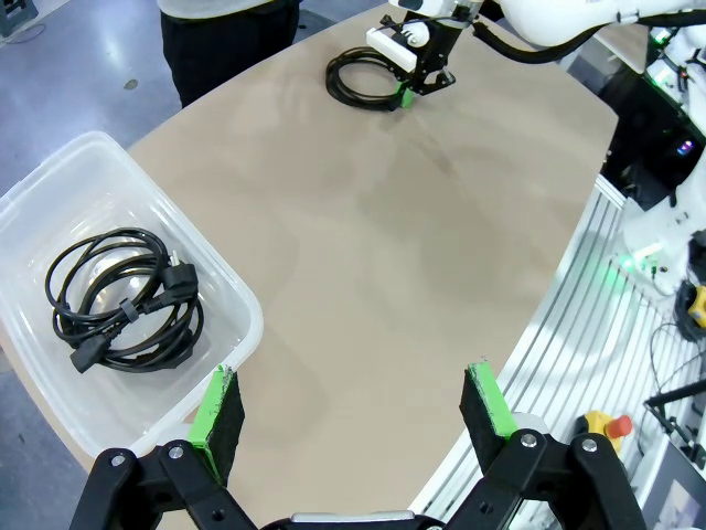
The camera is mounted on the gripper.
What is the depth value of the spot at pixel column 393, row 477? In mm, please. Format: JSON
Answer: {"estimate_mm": 403}
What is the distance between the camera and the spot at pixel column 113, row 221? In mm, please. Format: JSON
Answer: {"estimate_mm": 457}
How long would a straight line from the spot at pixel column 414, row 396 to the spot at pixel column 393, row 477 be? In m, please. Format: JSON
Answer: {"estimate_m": 0.097}
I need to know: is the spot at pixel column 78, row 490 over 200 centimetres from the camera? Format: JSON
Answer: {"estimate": false}
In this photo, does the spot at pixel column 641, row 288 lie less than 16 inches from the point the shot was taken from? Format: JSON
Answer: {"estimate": false}
